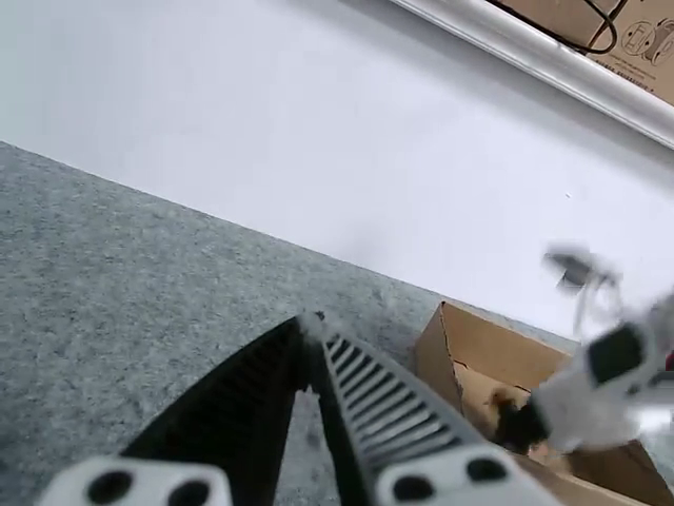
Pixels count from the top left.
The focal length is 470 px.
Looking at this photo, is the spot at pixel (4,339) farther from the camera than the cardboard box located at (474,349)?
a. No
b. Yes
a. No
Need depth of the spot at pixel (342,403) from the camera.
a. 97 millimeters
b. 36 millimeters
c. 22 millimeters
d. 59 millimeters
a. 97 millimeters
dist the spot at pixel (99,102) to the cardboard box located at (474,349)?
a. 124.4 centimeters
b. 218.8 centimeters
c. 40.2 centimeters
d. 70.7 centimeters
c. 40.2 centimeters
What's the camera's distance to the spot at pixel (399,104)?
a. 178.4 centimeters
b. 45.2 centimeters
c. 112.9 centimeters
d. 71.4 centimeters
b. 45.2 centimeters
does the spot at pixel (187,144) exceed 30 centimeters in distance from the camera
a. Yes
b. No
a. Yes
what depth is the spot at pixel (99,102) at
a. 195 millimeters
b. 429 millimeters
b. 429 millimeters
